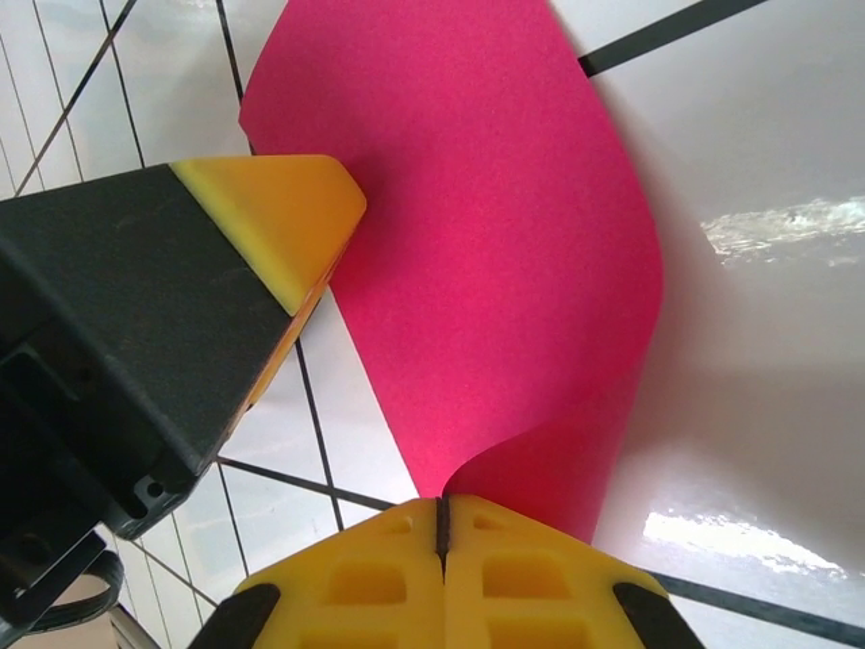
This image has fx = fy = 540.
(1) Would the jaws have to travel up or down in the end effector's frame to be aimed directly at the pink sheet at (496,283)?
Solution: Up.
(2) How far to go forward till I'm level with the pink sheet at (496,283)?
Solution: 4.1 cm.
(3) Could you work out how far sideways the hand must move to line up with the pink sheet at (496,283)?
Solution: 1.2 cm right.
